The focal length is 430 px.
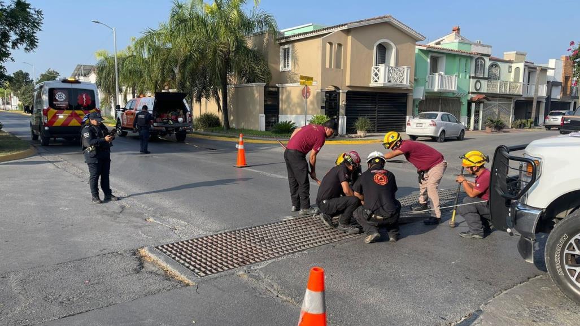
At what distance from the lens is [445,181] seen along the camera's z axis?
998cm

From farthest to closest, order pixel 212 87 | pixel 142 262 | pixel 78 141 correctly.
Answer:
pixel 212 87 → pixel 78 141 → pixel 142 262

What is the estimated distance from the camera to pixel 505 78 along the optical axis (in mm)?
34938

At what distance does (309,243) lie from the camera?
531 cm

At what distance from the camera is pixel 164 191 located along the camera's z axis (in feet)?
27.1

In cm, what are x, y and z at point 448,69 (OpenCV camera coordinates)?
(1097, -647, 2995)

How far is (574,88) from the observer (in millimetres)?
43750

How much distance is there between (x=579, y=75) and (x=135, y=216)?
17949mm

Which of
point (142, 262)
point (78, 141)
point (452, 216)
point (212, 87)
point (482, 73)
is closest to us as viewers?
point (142, 262)

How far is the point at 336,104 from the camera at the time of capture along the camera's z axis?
23.6 meters

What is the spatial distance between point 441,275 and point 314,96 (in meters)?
19.1

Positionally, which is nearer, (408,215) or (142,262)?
(142,262)

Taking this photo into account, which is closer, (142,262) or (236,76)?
(142,262)

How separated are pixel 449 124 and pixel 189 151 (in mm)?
12640

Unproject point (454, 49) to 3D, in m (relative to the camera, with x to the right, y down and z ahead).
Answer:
(11.92, -8.24, 31.31)

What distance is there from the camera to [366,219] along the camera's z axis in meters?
5.40

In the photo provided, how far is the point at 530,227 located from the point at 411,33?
23.6 metres

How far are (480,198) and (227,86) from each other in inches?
863

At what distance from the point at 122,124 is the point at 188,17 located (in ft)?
21.7

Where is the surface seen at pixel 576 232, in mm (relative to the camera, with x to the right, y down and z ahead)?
(2345, 568, 3527)

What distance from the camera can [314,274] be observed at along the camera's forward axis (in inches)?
101

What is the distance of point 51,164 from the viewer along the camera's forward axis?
11578 mm
